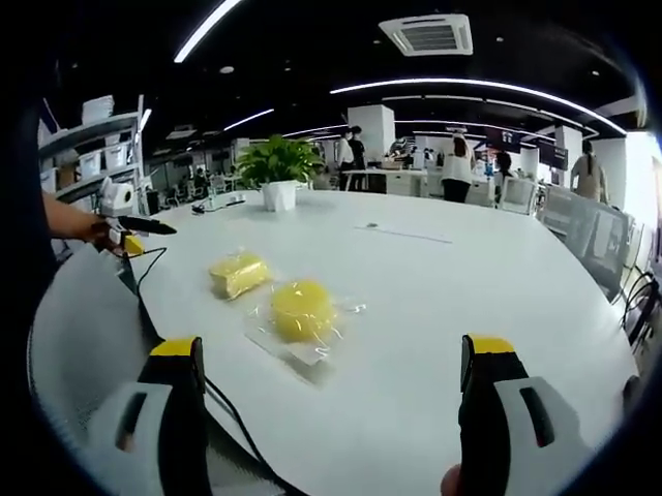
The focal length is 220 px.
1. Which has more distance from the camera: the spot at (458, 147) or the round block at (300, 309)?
It's the spot at (458, 147).
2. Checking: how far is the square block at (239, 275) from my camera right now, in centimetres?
Somewhere near 33.9 centimetres.
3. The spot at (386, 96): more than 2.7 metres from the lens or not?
Yes
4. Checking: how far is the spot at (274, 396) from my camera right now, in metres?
Estimated at 0.167 metres.
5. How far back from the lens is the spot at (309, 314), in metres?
That's 0.242 metres.
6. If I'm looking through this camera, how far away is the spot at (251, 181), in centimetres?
Roughly 88.0 centimetres from the viewpoint.
